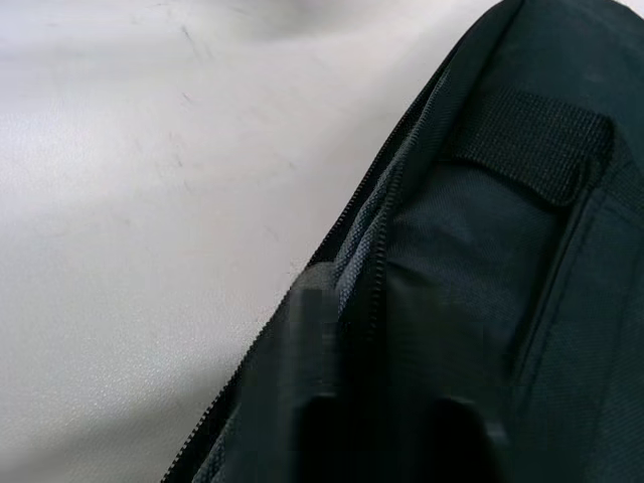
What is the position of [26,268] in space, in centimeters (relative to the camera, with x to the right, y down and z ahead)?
(-8.9, 0.9, 11.7)

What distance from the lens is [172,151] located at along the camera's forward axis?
5.75 inches

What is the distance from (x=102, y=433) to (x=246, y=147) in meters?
0.105

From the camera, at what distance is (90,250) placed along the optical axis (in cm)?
12.3

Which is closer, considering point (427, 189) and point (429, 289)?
point (429, 289)

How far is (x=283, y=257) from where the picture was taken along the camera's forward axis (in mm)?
135

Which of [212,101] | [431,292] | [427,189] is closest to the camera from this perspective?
[431,292]

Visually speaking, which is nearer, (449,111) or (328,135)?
(449,111)

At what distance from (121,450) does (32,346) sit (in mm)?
38

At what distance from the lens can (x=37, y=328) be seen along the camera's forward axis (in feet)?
0.359

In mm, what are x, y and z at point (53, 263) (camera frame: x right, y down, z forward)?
(-82, 8, 119)

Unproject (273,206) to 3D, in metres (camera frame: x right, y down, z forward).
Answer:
(-0.018, -0.012, 0.144)

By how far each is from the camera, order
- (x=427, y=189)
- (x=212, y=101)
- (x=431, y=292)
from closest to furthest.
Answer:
1. (x=431, y=292)
2. (x=427, y=189)
3. (x=212, y=101)

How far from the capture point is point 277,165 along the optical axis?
153 millimetres

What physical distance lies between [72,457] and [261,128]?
4.87 inches

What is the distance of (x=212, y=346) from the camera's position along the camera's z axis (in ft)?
0.383

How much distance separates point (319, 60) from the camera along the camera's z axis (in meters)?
0.182

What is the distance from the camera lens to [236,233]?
13.6cm

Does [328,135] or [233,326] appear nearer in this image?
[233,326]

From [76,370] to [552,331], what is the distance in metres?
0.123

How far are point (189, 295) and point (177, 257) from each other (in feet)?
0.046

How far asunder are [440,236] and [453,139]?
34 millimetres

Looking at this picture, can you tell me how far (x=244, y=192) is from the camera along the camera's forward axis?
14.5 cm
